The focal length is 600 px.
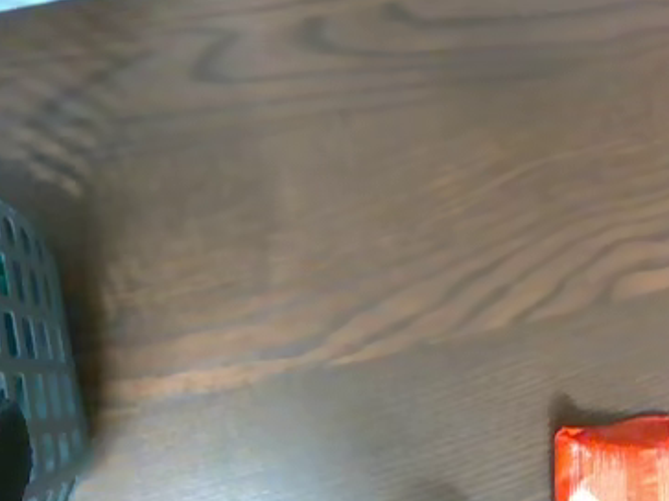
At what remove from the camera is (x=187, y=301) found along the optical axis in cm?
46.4

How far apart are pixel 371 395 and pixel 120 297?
204 millimetres

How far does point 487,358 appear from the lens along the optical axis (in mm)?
445

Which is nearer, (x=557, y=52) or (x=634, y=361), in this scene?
(x=634, y=361)

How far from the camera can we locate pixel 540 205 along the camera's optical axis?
466mm

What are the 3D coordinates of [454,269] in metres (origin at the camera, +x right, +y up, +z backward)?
(0.093, -0.015, -0.459)

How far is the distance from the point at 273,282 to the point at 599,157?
0.919ft

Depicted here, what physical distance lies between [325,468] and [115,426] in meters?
0.156

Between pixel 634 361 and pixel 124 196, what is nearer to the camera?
pixel 634 361

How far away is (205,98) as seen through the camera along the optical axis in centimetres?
49.6

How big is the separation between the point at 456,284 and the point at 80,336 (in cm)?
28.7

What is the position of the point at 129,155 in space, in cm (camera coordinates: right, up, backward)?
(-16.5, 7.7, -48.9)

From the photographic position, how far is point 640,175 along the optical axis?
467mm

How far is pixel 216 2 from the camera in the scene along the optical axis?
514 mm

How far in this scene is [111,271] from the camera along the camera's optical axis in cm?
47.0

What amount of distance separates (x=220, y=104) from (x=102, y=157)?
0.104 m

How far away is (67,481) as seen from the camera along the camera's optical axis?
384 millimetres

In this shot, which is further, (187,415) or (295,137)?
(295,137)

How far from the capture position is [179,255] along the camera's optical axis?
0.471 meters

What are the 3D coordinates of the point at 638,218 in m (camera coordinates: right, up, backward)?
(0.241, 0.026, -0.460)

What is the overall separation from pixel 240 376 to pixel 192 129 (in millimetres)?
202
